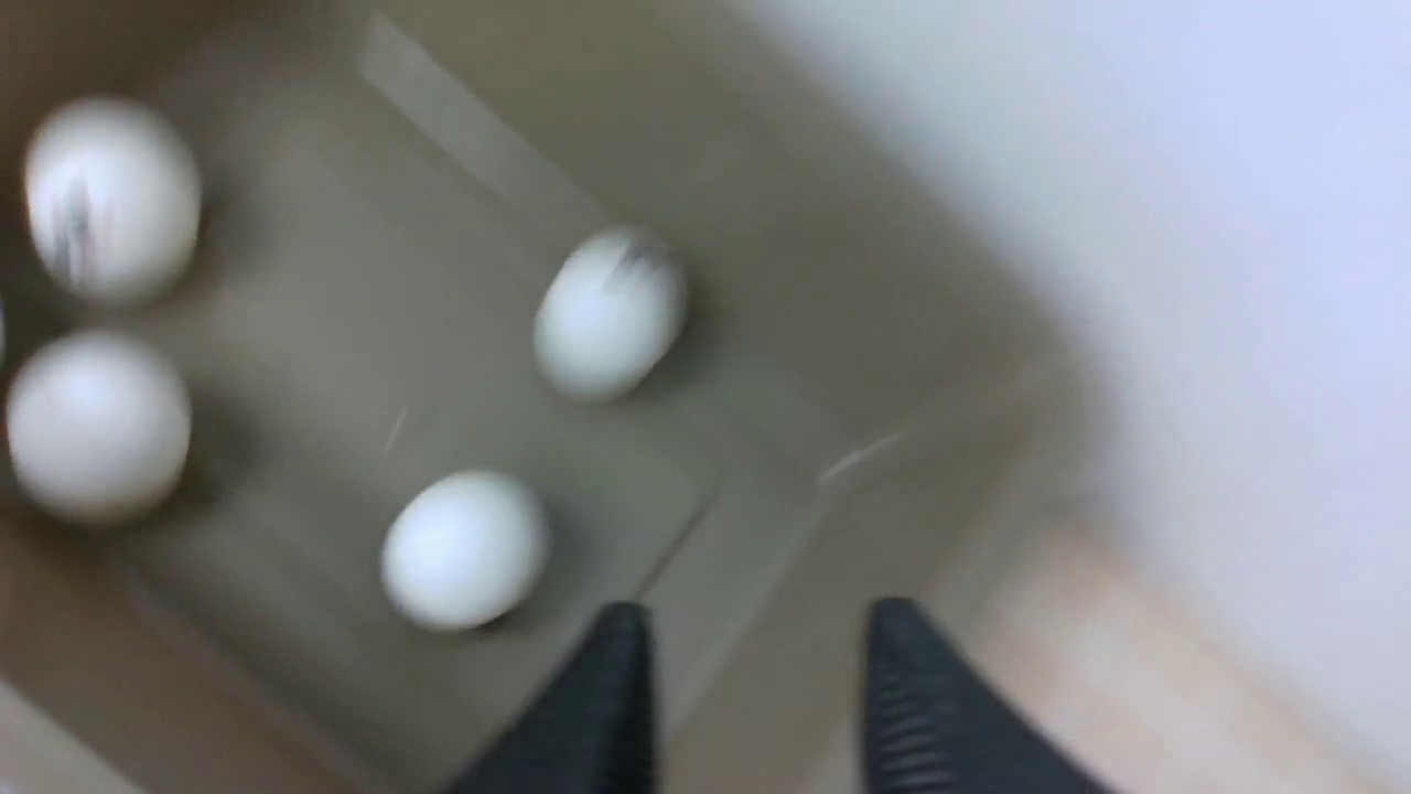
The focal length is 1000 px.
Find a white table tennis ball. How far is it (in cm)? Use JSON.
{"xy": [467, 538], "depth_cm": 26.6}
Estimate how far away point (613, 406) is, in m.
0.328
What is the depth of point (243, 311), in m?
0.306
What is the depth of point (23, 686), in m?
0.188
